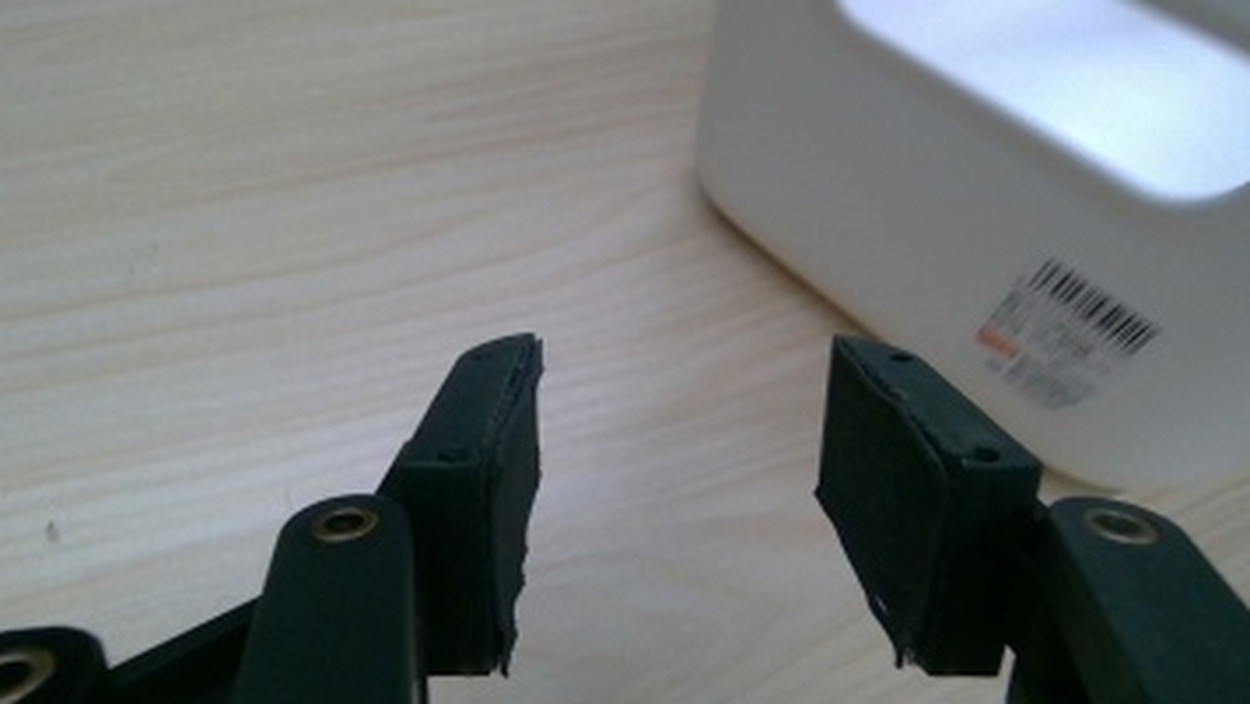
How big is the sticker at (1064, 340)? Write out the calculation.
True size ≈ 2.6 cm
Edges: (1007, 294), (1110, 377)
Size in the image = √((1110 − 1007)² + (377 − 294)²) = 132 px
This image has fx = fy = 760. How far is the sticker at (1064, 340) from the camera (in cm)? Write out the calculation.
Distance from the camera = focal length × true size ÷ size in the image = 760 × 2.6 ÷ 132 = 15.0 cm
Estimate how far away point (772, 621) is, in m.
0.172
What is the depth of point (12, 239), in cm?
21.6
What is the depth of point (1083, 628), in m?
0.061
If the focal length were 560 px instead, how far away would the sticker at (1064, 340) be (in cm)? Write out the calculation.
Distance from the camera = focal length × true size ÷ size in the image = 560 × 2.6 ÷ 132 = 11.0 cm
